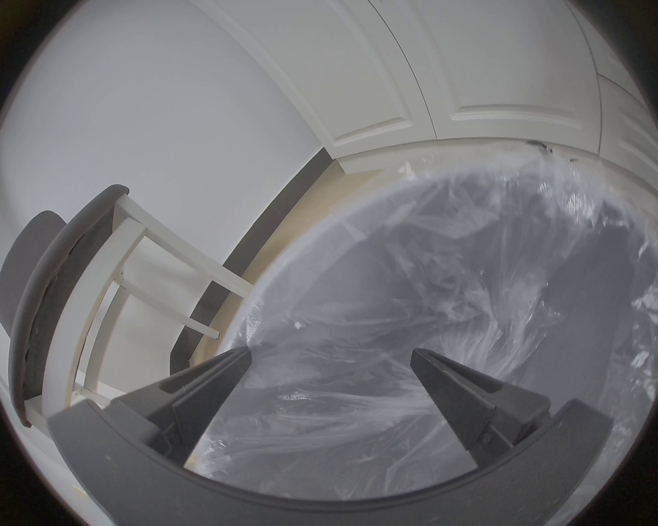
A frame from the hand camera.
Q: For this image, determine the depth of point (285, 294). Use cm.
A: 10 centimetres
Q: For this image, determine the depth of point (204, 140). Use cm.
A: 48 centimetres
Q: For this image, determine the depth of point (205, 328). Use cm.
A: 53 centimetres
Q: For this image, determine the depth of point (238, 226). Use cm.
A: 66 centimetres
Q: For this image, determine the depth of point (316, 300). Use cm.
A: 10 centimetres
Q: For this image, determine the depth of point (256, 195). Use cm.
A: 67 centimetres
